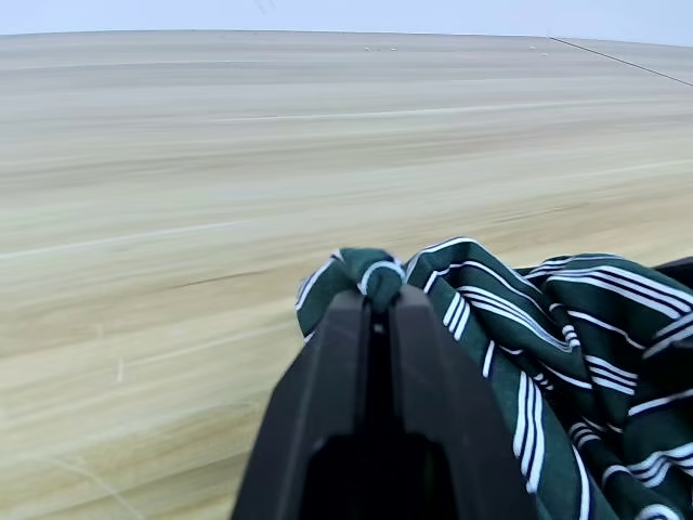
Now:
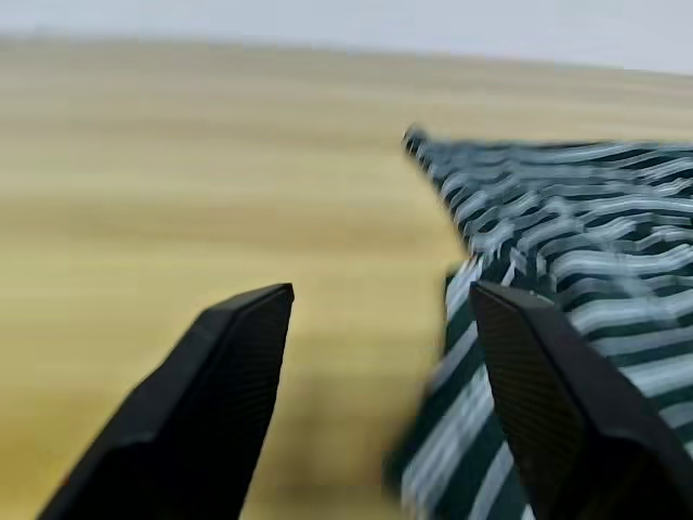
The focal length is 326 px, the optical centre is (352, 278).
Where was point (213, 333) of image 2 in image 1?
on the gripper
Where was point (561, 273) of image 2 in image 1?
moved
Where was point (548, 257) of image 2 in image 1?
moved
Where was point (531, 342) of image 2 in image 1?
on the gripper
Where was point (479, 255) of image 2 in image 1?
moved
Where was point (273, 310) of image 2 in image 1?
on the gripper
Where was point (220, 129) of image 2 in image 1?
out of view
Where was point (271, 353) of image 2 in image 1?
on the gripper
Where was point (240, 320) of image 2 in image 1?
on the gripper
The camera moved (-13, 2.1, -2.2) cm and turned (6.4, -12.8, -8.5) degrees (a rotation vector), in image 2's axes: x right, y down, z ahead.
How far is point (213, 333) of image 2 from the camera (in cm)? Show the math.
Match in image 1: it moves with the camera, so can't triangulate
Depth ≈ 6.4 cm
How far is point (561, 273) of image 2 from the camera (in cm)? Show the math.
Match in image 1: it moved, so can't triangulate
Depth ≈ 20.2 cm
